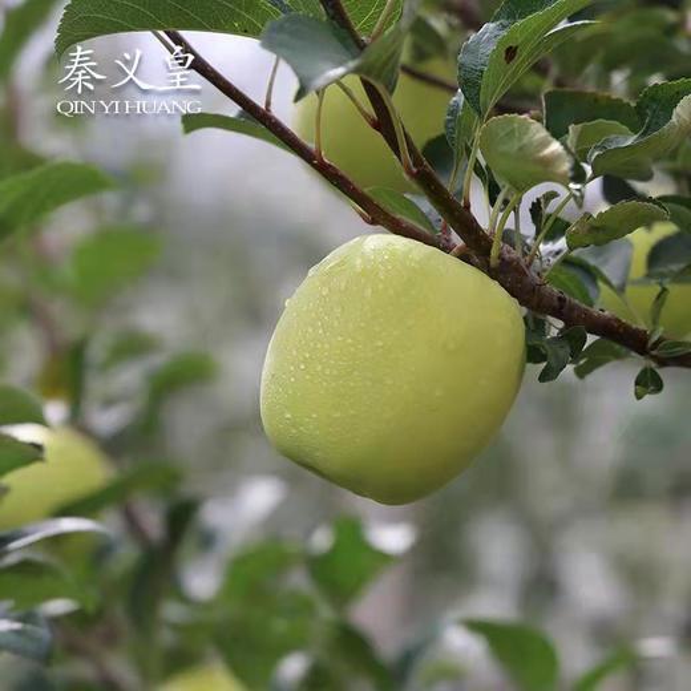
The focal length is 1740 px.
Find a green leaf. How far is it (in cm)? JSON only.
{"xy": [335, 51], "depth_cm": 49.0}
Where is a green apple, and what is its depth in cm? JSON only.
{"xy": [391, 368], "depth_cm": 52.6}
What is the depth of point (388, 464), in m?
0.535
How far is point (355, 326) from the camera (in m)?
0.532
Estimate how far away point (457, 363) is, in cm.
53.0
